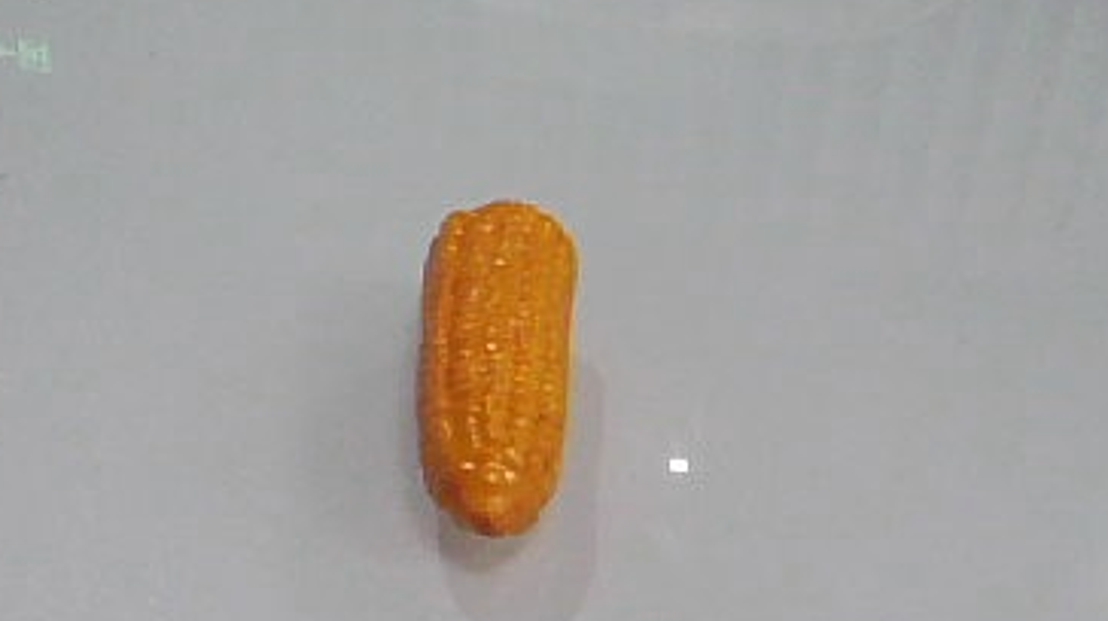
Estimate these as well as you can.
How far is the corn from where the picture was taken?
39.4 centimetres.
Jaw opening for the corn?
It's about 4.1 centimetres across.
